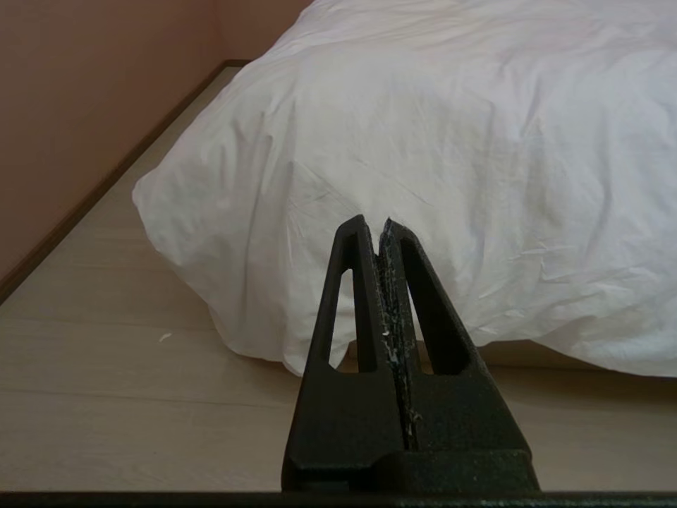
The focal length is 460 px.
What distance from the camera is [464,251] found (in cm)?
62.6

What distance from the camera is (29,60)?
1.177 m

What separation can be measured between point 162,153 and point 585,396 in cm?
162.2

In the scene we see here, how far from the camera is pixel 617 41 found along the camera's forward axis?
0.787 metres

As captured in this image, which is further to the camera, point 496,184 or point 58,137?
point 58,137

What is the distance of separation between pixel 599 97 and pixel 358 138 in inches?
13.13

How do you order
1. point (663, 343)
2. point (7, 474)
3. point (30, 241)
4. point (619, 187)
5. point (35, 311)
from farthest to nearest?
point (30, 241) → point (35, 311) → point (7, 474) → point (663, 343) → point (619, 187)

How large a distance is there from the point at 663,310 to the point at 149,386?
91.5cm

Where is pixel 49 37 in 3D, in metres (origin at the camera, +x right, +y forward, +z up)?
(-0.791, 1.249, 0.592)

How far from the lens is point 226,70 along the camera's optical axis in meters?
2.697

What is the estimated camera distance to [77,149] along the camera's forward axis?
1397 millimetres

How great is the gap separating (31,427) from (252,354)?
0.428 m

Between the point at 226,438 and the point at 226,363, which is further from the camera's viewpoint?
the point at 226,363

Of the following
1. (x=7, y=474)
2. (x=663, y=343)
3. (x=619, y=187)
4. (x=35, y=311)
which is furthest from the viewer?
(x=35, y=311)

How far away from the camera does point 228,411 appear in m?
0.877

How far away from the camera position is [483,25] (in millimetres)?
892

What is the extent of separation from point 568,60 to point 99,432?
101.6 cm

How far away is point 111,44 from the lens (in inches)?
60.71

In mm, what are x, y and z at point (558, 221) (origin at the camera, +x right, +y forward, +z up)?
(293, 599, 43)

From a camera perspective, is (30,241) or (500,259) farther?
(30,241)

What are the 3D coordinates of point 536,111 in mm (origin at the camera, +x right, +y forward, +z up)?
(266, 606, 191)

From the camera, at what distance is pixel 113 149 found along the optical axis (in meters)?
1.592

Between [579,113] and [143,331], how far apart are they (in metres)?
0.959
